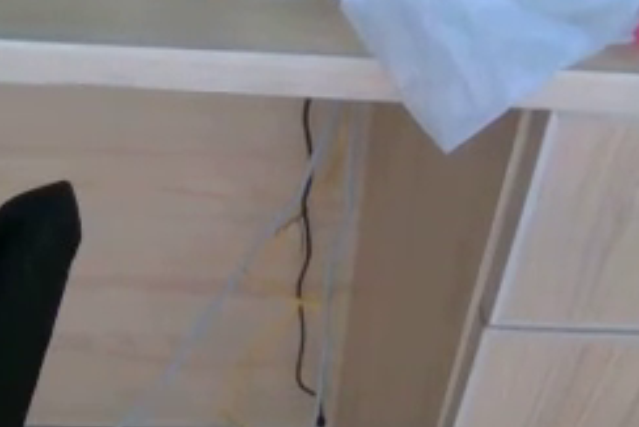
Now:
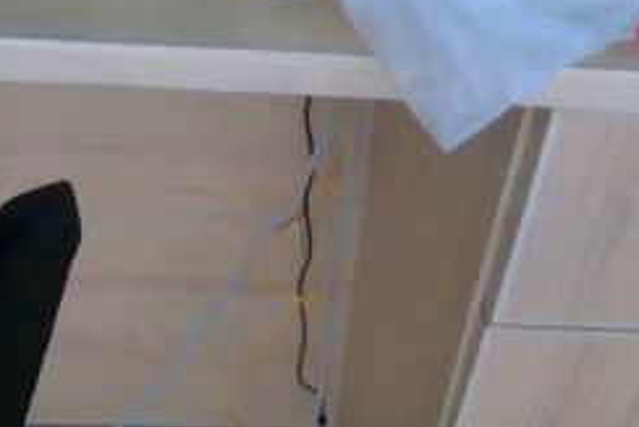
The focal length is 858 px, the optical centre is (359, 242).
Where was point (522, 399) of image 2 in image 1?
[520, 400]
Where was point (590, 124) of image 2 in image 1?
[588, 126]
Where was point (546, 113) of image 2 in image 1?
[543, 115]
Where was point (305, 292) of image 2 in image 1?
[303, 294]
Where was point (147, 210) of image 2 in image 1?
[146, 213]
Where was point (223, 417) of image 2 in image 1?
[222, 420]
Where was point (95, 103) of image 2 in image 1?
[94, 105]
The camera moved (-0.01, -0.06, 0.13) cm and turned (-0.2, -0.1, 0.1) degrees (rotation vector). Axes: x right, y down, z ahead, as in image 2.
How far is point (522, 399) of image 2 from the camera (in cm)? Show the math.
Same point in image 1: (520, 400)
Lens distortion: small
With the camera's turn undone = (520, 400) rotated by (0.2, 0.1, -0.1) degrees = (522, 397)
Shift in y = 397 − 399 = -2 px, too small to triangulate
Depth ≈ 44.1 cm
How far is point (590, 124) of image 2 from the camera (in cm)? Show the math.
Same point in image 1: (588, 126)
Lens distortion: small
With the camera's turn undone = (588, 126) rotated by (0.2, 0.1, -0.1) degrees = (590, 122)
Shift in y = 122 − 124 = -2 px, too small to triangulate
Depth ≈ 32.5 cm
